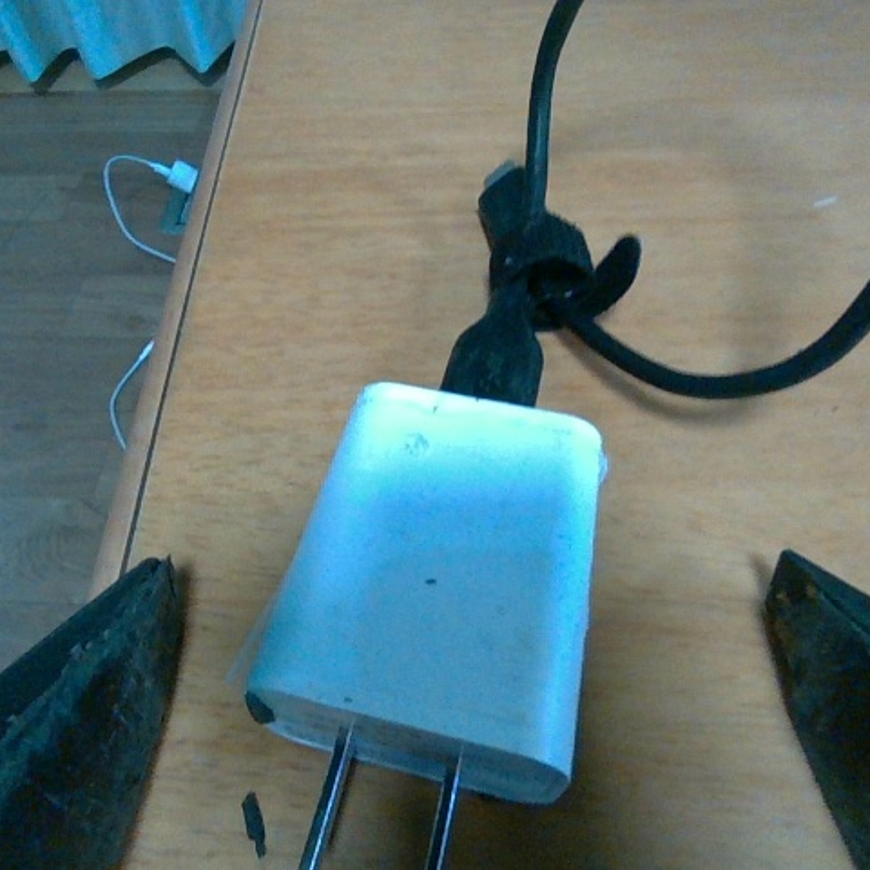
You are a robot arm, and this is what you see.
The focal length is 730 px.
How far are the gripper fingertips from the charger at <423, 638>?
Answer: around 0.018 meters
